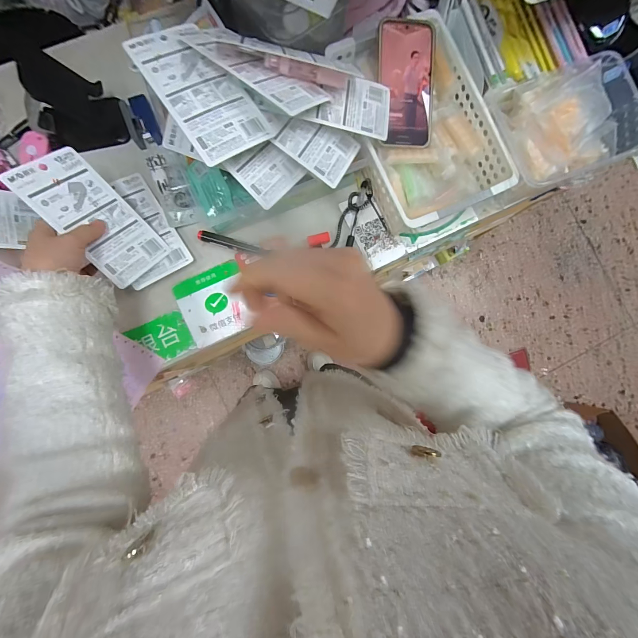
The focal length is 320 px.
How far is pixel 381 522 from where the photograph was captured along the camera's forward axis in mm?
178

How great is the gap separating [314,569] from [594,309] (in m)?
1.79

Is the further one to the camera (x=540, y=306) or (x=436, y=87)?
(x=540, y=306)

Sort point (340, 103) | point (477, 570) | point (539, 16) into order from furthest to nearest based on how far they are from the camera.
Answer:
point (539, 16) → point (340, 103) → point (477, 570)

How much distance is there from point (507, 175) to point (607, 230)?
1.51 meters

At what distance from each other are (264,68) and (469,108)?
0.28 m

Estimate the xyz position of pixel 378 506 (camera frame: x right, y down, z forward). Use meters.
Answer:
(0.035, 0.110, 0.186)

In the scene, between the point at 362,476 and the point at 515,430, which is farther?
the point at 515,430

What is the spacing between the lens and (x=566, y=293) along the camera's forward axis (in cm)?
143.4

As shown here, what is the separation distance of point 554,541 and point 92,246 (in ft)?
1.58

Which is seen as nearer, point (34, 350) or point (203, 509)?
point (203, 509)

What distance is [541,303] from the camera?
4.661 feet

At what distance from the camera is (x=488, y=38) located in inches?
15.95

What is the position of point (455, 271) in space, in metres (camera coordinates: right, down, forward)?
(0.612, -0.213, 1.418)

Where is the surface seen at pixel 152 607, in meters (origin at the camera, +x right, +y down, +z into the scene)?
(-0.081, 0.140, 0.153)

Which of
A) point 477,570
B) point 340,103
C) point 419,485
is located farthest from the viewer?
point 340,103

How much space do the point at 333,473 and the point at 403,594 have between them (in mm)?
73

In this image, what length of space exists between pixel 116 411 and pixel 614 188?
2062 mm

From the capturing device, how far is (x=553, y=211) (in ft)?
4.74

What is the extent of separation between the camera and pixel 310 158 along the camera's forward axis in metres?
0.37

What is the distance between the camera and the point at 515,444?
0.26m

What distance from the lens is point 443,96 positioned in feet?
1.43

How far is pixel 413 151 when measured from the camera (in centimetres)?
42.5
